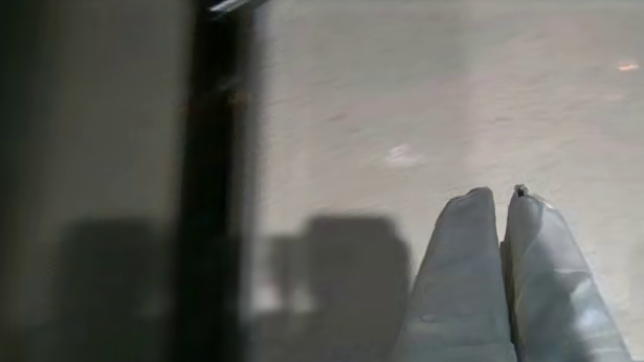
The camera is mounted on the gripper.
Depth to pixel column 288, row 201, please. Report lengths in m.
The range from the camera to pixel column 288, row 201 is 0.414 m.
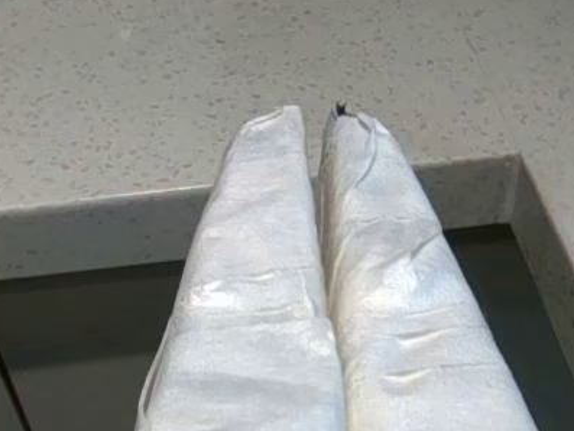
Depth to pixel column 440, row 159, please. Report lengths in m.
The range from the camera to pixel column 440, row 159 is 0.349 m.
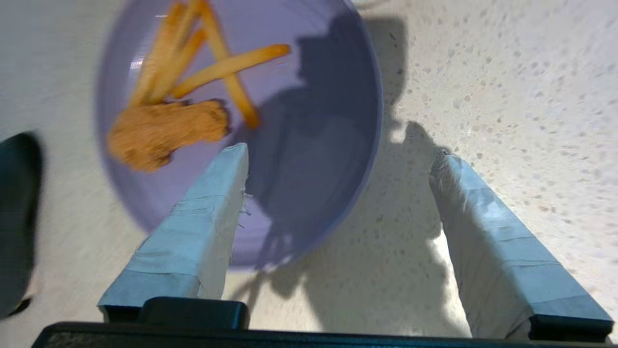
Depth to pixel column 64, row 143, please. Report lengths in m.
The range from the camera to pixel column 64, row 143 is 0.237 m.
